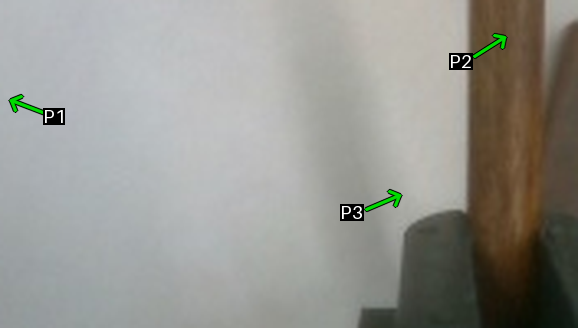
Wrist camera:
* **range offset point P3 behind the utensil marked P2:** 7.3cm.
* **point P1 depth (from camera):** 17.0cm.
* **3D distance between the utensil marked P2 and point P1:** 11.9cm.
